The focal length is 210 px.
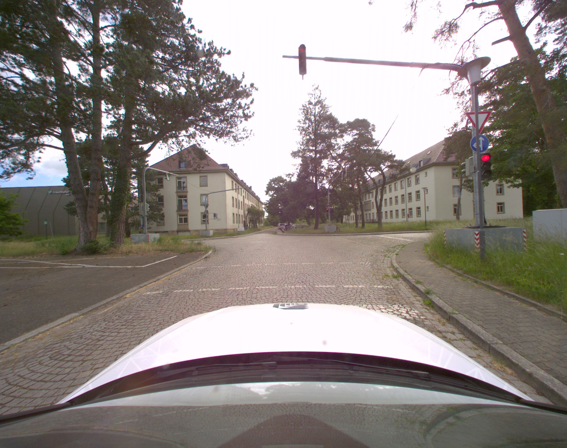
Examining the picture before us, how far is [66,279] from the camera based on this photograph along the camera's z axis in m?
6.62

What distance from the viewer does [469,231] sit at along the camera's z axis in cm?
669

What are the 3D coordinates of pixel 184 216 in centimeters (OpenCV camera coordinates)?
(-2107, -138, 4325)

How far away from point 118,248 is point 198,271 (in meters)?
8.70

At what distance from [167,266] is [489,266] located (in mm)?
10515

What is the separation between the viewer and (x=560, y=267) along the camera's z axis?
3.81 meters

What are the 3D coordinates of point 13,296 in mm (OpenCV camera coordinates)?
(-6586, 1753, 5100)

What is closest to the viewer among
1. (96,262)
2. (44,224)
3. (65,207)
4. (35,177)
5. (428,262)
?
(428,262)

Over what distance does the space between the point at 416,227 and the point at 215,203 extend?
33221mm

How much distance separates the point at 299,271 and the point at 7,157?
12423 millimetres

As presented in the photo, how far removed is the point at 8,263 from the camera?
32.0 feet

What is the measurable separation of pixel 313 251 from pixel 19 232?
4195 centimetres

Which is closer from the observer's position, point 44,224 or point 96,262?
point 96,262

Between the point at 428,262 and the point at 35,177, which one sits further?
the point at 35,177

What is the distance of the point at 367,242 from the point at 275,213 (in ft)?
111

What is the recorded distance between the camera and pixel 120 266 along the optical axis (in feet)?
28.5

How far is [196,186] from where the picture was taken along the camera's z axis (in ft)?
131

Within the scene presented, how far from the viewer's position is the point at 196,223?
4000 cm

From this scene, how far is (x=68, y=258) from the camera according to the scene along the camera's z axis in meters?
11.0

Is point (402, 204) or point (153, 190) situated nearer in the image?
point (153, 190)

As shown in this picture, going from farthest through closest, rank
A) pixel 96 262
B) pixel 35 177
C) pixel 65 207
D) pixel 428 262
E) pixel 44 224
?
pixel 44 224 → pixel 65 207 → pixel 35 177 → pixel 96 262 → pixel 428 262

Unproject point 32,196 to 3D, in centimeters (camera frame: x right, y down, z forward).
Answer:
(-4773, -488, 3974)

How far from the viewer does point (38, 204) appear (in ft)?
131
